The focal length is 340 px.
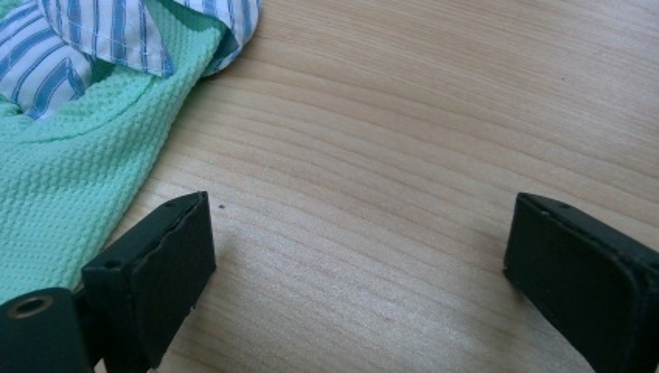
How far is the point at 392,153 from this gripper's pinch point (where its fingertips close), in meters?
0.022

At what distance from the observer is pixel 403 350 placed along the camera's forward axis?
8.7 cm

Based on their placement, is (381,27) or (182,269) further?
(381,27)

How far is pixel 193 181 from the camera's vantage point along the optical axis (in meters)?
0.111

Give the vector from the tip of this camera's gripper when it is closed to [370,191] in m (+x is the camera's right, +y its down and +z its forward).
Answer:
(0.005, -0.005, -0.004)

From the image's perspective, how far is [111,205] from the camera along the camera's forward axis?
0.105 meters

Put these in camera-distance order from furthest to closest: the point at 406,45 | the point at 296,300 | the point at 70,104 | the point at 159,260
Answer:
the point at 406,45
the point at 70,104
the point at 296,300
the point at 159,260

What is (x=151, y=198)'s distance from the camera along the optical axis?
10.8 centimetres

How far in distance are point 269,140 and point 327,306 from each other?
5.9cm

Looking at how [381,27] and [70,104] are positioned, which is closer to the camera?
[70,104]

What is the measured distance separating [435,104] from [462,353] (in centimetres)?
8.3

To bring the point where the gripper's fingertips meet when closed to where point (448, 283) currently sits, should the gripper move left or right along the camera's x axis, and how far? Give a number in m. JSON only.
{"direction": "right", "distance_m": 0.025}

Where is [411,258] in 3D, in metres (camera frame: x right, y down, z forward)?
(0.024, 0.021, 0.099)

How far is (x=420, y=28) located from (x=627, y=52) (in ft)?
0.276

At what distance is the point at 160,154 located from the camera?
11.6cm

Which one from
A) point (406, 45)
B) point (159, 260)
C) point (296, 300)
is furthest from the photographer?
point (406, 45)

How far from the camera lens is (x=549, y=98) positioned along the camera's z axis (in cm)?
12.7

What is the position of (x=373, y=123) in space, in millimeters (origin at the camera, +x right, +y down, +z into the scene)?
(16, -22, 122)

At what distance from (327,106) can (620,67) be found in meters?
0.119

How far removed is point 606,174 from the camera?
11.1cm

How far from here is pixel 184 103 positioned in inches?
5.01

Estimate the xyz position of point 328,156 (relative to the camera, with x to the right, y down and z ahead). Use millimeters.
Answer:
(0, -10, 116)

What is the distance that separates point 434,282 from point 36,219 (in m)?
0.123

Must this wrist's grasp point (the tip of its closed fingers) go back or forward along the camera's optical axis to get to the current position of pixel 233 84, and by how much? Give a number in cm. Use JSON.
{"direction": "forward", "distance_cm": 1.9}

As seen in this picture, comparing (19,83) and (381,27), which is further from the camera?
(381,27)

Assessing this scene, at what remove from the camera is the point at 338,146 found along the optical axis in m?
0.117

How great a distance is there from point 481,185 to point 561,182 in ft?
0.088
